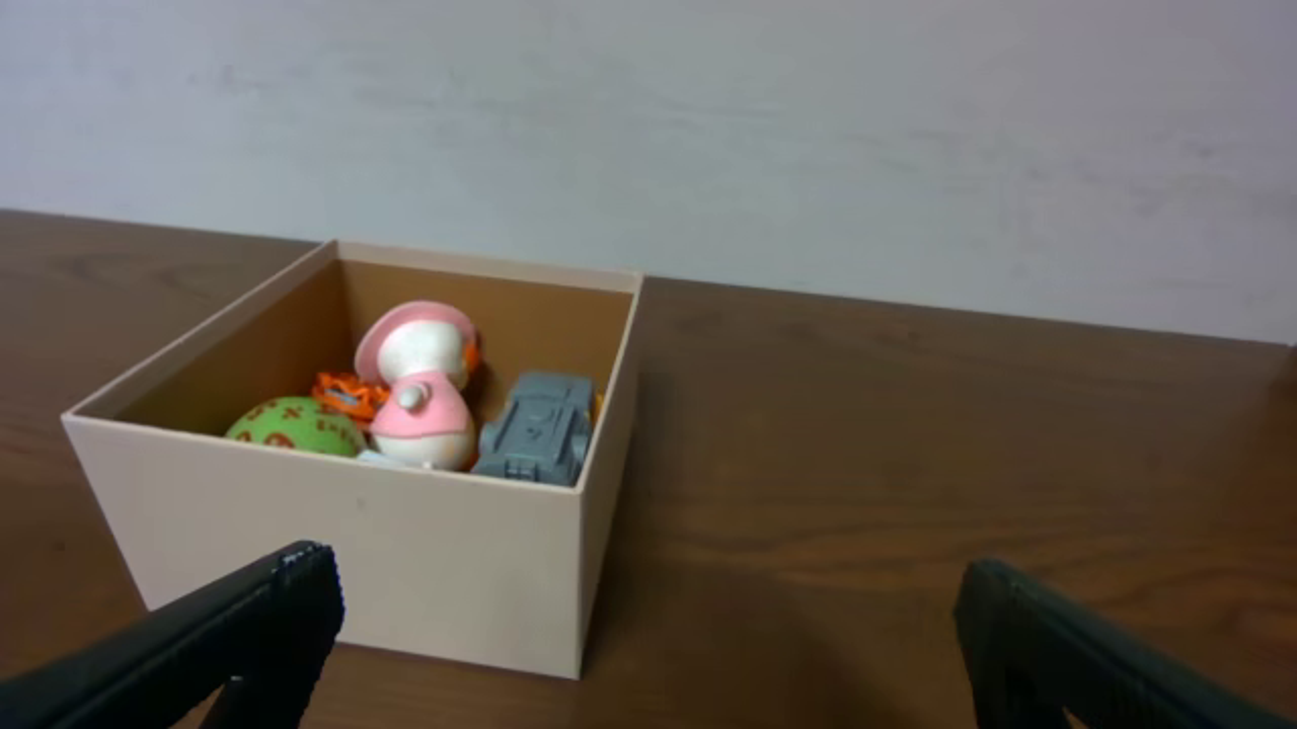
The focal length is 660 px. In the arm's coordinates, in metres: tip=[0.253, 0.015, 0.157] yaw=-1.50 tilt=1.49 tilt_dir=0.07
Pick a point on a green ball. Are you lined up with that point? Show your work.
Green ball: pixel (290, 422)
Where the gripper would land if lowered straight down: below the image
Gap right in the image: about -0.153 m
Gap up in the image: about 0.172 m
Image right, in the arm's axes = (cos(yaw), sin(yaw)) = (cos(-1.50), sin(-1.50)) = (0.071, -0.997)
Image up, in the arm's axes = (-sin(yaw), cos(yaw)) = (0.997, 0.071)
Move = gap right * image right + gap up * image up = -0.153 * (0.071, -0.997) + 0.172 * (0.997, 0.071) = (0.161, 0.165) m
Goal = tip + move = (0.253, 0.015) + (0.161, 0.165) = (0.414, 0.180) m
Distance to move = sqrt(0.161^2 + 0.165^2) = 0.231 m
Lined up (within 0.02 m)? 0.231 >= 0.02, so no
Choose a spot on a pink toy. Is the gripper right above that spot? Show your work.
Pink toy: pixel (416, 347)
Where the gripper would land if lowered straight down: below the image
Gap right in the image: about -0.124 m
Gap up in the image: about 0.254 m
Image right, in the arm's axes = (cos(yaw), sin(yaw)) = (cos(-1.50), sin(-1.50)) = (0.071, -0.997)
Image up, in the arm's axes = (-sin(yaw), cos(yaw)) = (0.997, 0.071)
Move = gap right * image right + gap up * image up = -0.124 * (0.071, -0.997) + 0.254 * (0.997, 0.071) = (0.244, 0.142) m
Goal = tip + move = (0.253, 0.015) + (0.244, 0.142) = (0.497, 0.157) m
Distance to move = sqrt(0.244^2 + 0.142^2) = 0.282 m
Lined up (within 0.02 m)? 0.282 >= 0.02, so no
